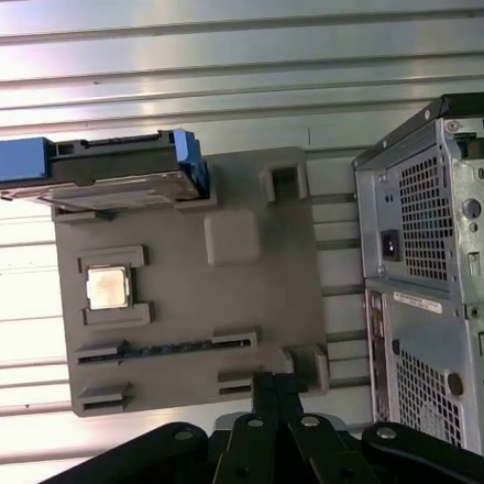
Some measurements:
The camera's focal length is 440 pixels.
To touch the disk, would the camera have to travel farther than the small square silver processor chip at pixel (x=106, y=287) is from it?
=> no
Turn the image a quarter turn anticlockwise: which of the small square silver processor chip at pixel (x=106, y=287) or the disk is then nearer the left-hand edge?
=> the disk
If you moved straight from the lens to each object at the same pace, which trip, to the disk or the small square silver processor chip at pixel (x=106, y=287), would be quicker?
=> the disk
